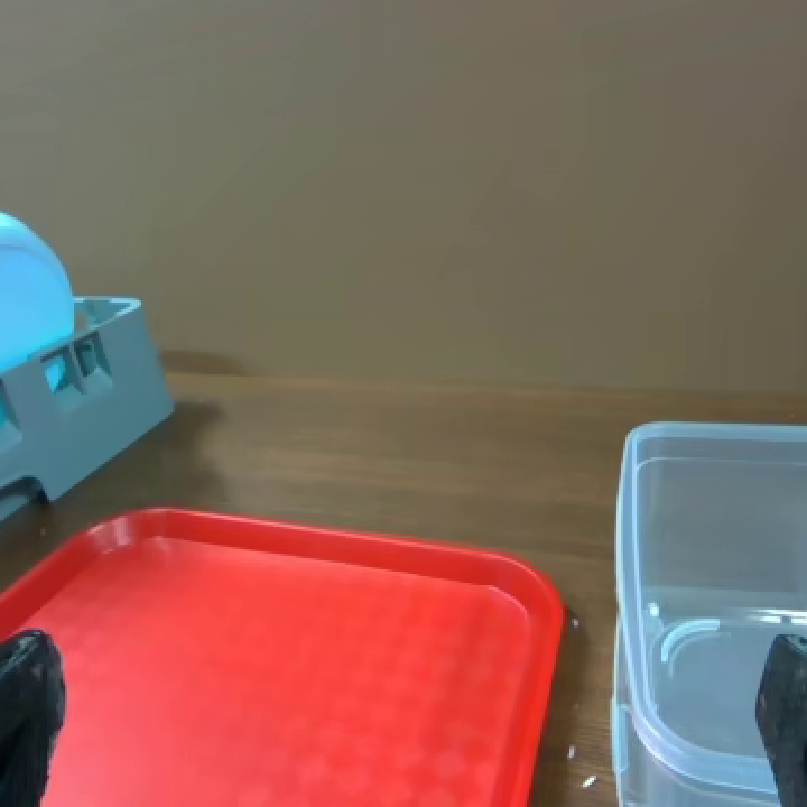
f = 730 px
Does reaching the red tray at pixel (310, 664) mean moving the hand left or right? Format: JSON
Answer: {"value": "left"}
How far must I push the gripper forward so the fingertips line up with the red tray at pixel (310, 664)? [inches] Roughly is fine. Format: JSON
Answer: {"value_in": 8}
